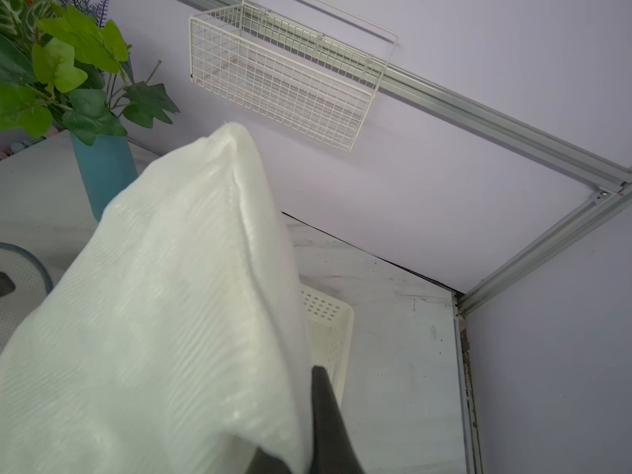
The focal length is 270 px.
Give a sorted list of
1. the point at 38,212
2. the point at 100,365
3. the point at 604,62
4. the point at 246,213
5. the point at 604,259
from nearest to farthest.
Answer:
the point at 246,213, the point at 100,365, the point at 604,62, the point at 604,259, the point at 38,212

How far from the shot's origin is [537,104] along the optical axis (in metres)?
0.431

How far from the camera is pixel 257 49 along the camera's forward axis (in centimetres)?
46.5

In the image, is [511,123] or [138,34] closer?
[511,123]

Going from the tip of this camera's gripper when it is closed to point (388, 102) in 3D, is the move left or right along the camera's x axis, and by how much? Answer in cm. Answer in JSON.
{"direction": "right", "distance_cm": 13.6}

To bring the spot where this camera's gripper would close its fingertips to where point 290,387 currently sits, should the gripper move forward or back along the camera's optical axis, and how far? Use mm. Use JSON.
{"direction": "back", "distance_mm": 24}

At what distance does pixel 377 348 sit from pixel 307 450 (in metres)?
0.547

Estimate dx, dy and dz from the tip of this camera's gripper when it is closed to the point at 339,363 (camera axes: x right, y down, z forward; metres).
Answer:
(0.043, 0.146, 0.351)

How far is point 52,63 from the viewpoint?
10.89 inches

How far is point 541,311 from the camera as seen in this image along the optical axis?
1.765 ft

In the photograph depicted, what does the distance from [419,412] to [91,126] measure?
67.2cm

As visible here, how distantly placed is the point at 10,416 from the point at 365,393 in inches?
19.40

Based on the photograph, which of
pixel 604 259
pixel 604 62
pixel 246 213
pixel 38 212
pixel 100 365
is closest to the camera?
pixel 246 213

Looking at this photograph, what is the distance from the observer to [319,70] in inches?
18.48

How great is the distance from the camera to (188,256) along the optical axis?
104mm

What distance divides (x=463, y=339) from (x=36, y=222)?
3.219ft

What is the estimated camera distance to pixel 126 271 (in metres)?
0.130

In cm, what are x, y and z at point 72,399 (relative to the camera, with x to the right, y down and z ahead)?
(-11.4, 7.1, 11.9)

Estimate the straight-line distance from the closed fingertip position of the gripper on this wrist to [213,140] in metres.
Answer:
0.104

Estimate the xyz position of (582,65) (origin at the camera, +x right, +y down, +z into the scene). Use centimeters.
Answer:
(37.3, -22.4, 38.9)

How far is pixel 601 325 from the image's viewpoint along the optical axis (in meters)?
0.434

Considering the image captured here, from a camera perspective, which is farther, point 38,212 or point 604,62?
point 38,212

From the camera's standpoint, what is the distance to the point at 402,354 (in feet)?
1.896

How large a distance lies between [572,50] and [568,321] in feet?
1.298

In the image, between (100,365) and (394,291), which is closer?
(100,365)

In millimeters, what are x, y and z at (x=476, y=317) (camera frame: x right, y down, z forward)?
(405, 190, 702)

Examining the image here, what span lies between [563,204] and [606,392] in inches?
11.58
